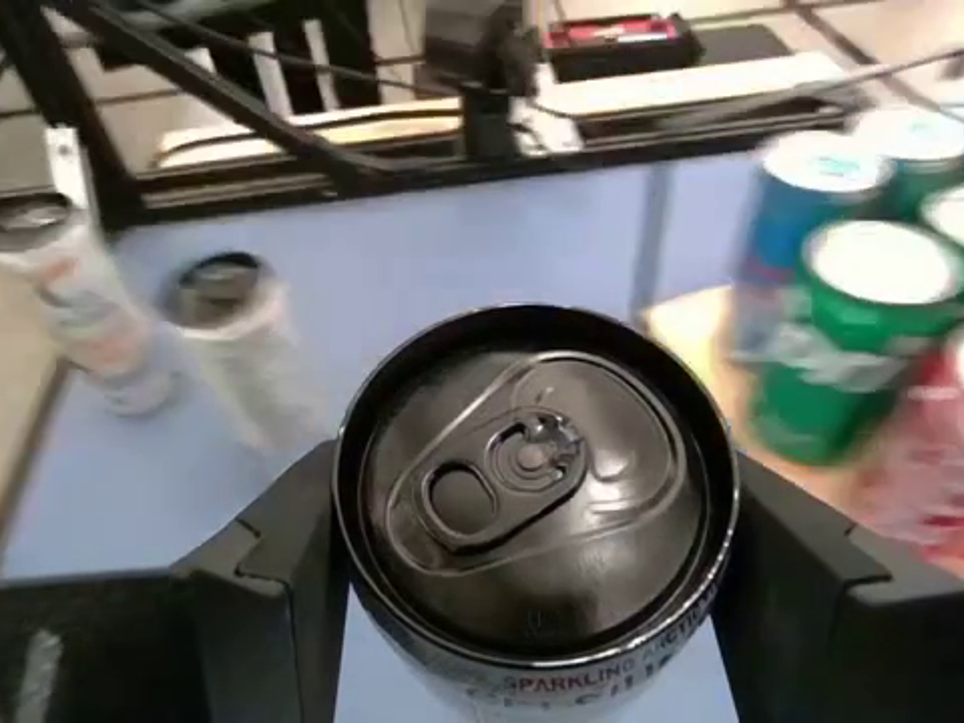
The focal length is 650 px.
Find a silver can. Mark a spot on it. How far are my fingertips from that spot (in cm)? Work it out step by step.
Where the fingertips would meet: pixel (523, 476), depth ~ 10.9 cm
Silver can: pixel (531, 493), depth ~ 8.6 cm
Forward = object depth - fingertip depth = 8.6 - 10.9 = -2.3 cm
Right of the fingertips ~ -0.1 cm
Down from the fingertips ~ -0.2 cm
Straight-line distance = sqrt(forward**2 + right**2 + down**2) = sqrt((-2.3)**2 + (-0.1)**2 + (-0.2)**2) = 2.3 cm
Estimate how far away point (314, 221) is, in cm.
61.6
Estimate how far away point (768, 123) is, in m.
0.670
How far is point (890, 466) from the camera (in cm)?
29.2
